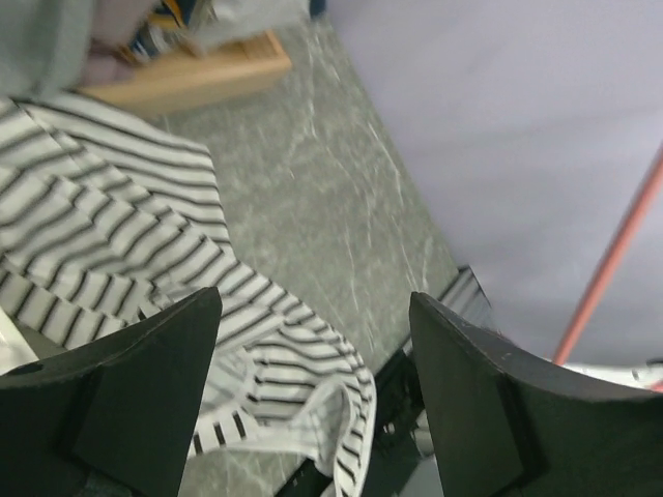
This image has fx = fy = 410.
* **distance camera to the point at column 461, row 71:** 63.0 cm
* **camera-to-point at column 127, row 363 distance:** 8.3 cm
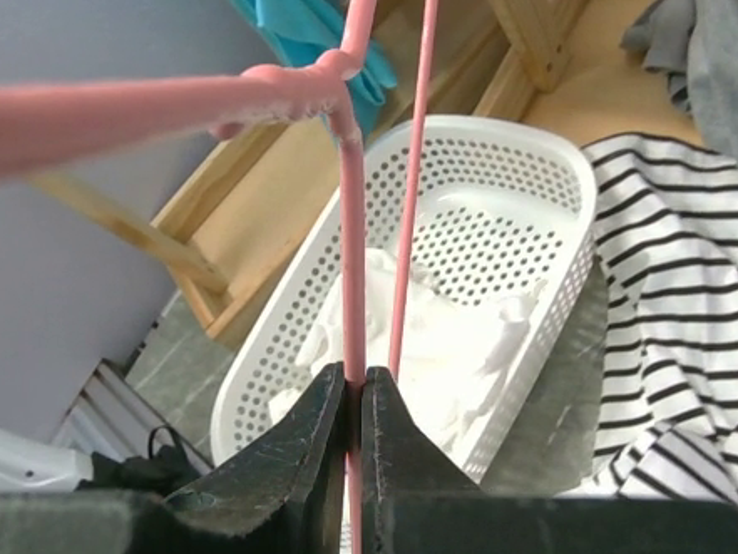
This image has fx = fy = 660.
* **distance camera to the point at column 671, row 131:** 53.1 cm
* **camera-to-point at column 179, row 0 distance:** 76.4 cm
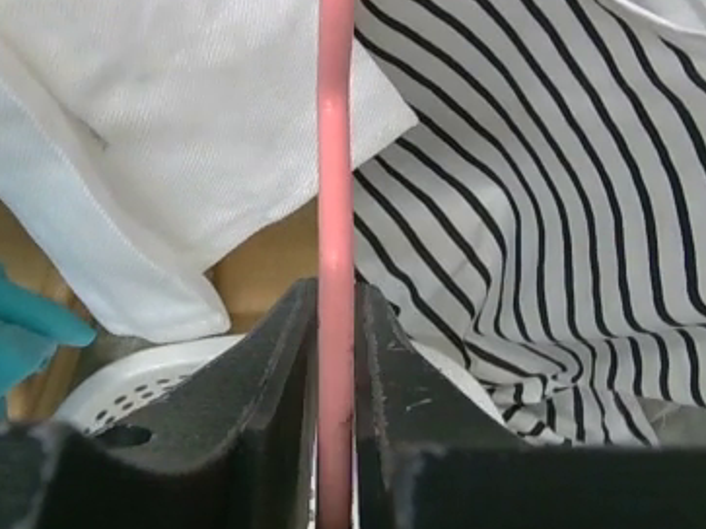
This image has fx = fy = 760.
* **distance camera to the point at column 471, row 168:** 38.4 cm
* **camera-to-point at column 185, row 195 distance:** 19.8 cm
